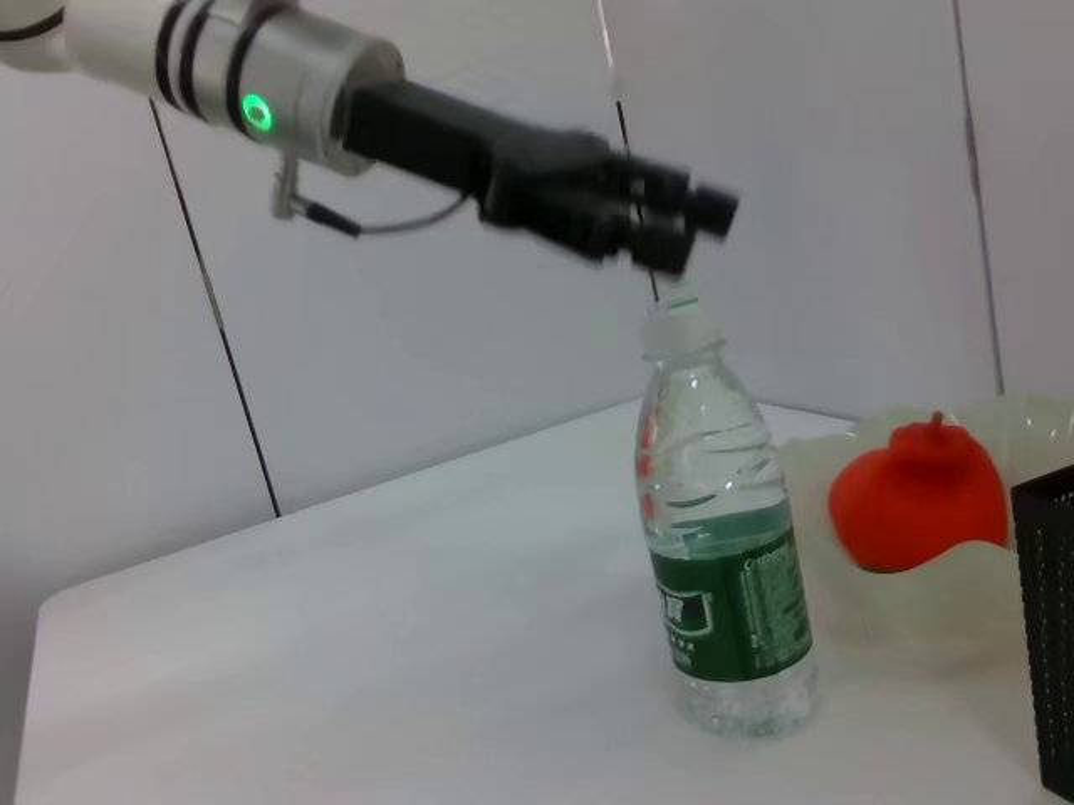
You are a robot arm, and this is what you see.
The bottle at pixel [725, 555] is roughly 6 cm across.
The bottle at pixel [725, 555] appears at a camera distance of 40 cm.
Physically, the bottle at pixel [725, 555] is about 18 cm in length.
